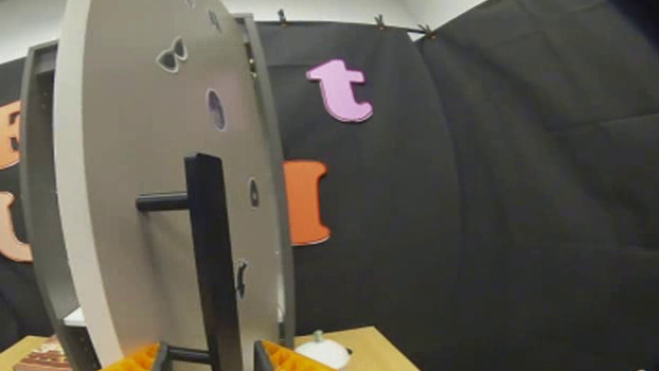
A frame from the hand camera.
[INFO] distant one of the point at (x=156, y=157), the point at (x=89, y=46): The point at (x=156, y=157).
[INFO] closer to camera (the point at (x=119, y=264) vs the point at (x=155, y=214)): The point at (x=119, y=264).
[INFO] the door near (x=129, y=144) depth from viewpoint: 12.6 cm.
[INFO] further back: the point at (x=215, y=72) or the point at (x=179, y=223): The point at (x=215, y=72).
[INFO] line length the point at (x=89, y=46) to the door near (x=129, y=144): 6.0 cm.
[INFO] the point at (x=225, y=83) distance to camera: 30.2 cm.
